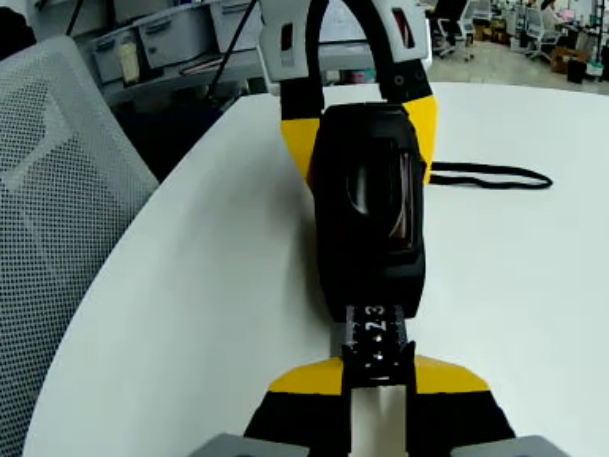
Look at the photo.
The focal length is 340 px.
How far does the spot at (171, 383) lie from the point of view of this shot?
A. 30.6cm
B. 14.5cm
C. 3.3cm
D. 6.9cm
B
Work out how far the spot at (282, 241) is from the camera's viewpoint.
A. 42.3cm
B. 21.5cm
B
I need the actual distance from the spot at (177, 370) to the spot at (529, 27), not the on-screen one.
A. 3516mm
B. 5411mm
B
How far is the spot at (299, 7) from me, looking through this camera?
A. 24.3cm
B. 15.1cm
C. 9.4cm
B
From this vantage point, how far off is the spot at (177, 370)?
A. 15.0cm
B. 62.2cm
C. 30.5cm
A
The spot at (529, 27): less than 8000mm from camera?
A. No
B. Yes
B
